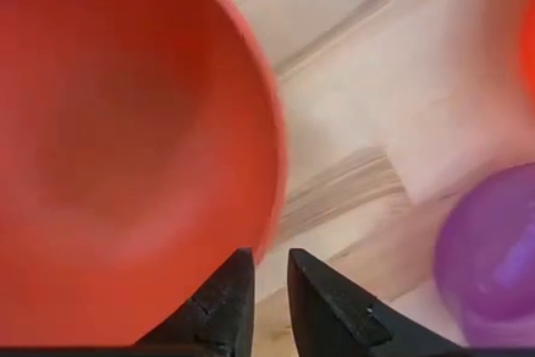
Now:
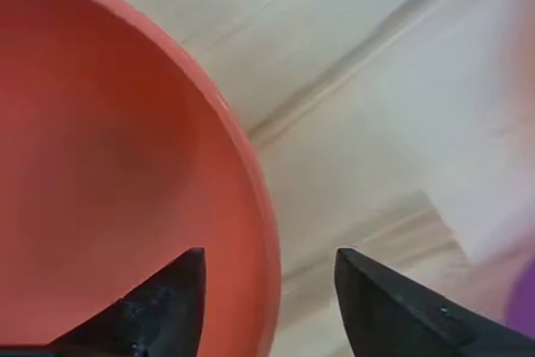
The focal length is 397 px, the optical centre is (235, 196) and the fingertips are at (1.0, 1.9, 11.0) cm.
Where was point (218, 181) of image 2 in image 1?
[235, 114]
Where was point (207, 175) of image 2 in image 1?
[223, 110]
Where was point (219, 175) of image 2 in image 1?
[236, 109]
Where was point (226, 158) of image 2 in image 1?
[247, 94]
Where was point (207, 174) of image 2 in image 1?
[223, 109]
